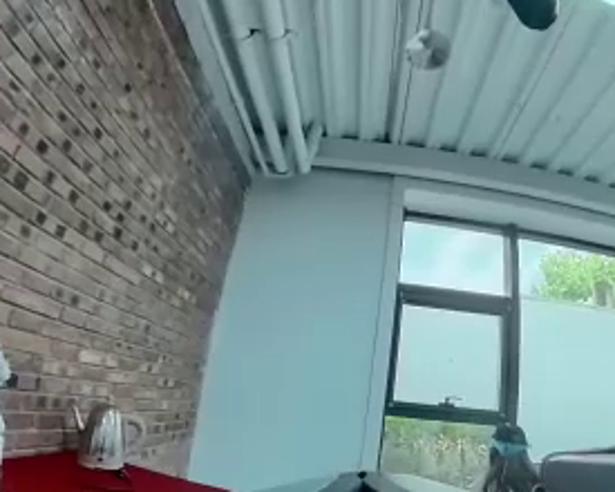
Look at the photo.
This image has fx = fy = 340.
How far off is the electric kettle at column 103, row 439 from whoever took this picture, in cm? It's about 90.4 cm away.
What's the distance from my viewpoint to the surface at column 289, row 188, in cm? 250.1 cm from the camera.
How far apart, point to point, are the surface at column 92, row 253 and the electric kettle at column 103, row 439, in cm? Around 62.3 cm.
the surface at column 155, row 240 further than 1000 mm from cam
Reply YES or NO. YES
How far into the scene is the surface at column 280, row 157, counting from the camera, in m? It's about 2.199 m away.
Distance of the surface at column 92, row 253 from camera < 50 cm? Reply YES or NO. NO
